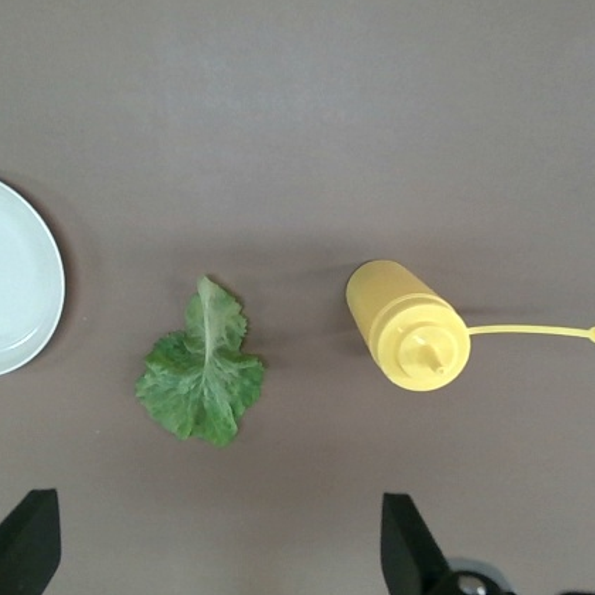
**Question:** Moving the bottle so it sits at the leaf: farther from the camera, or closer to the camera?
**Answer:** farther

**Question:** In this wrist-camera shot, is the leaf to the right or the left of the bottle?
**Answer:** left

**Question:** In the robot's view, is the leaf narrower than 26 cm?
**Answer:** yes

